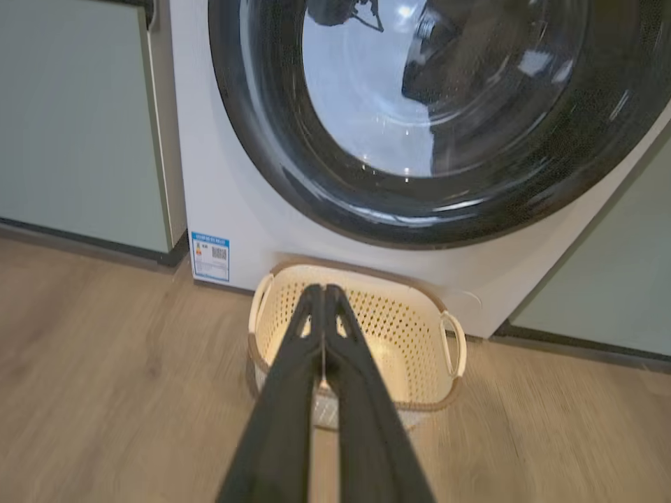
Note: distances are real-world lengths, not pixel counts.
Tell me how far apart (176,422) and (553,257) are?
624 millimetres

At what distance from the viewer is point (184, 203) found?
1.933 ft

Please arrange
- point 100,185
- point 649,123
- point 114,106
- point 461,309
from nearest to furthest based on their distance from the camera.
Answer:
point 649,123
point 114,106
point 100,185
point 461,309

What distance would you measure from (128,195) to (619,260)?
78.9cm

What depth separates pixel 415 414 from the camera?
1.500ft

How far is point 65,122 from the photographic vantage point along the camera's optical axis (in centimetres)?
46.5

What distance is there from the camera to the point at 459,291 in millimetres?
610

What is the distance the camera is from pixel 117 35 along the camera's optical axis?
0.385m

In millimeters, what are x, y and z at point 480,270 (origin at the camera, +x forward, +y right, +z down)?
(570, 238, 32)

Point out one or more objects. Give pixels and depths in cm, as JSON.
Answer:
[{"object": "basket", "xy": [410, 329], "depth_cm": 61.6}]

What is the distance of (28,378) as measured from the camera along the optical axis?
0.506m

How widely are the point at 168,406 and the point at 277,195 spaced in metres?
0.361

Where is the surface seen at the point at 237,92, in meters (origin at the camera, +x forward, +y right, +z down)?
(0.385, -0.113, -0.184)

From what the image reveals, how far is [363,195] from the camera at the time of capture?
0.472 meters

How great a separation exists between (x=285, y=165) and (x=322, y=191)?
61 millimetres

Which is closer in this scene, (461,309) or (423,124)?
(423,124)

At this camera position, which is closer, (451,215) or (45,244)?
(451,215)

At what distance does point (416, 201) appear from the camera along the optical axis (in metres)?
0.469
